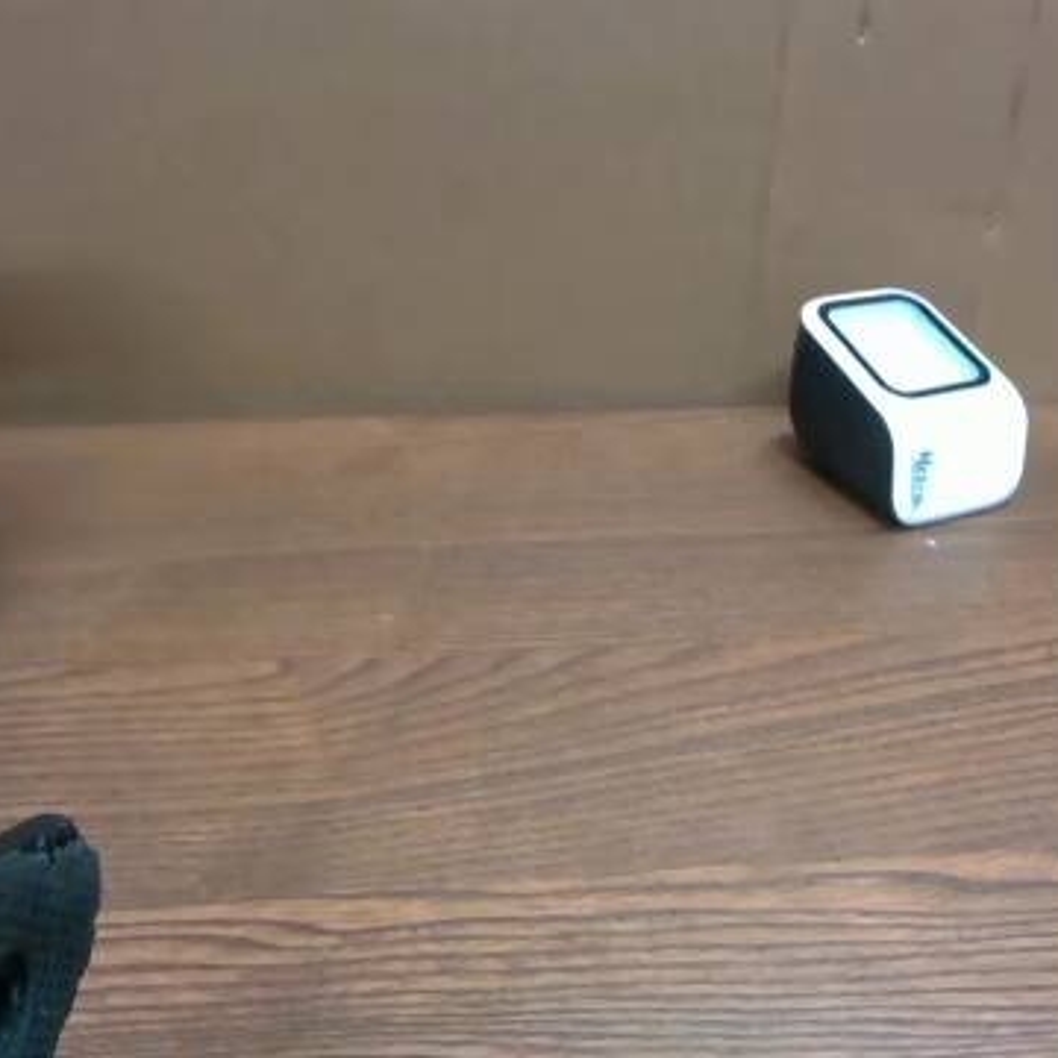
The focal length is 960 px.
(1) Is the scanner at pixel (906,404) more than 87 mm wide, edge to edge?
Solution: yes
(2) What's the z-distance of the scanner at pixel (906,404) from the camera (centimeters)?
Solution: 48.0
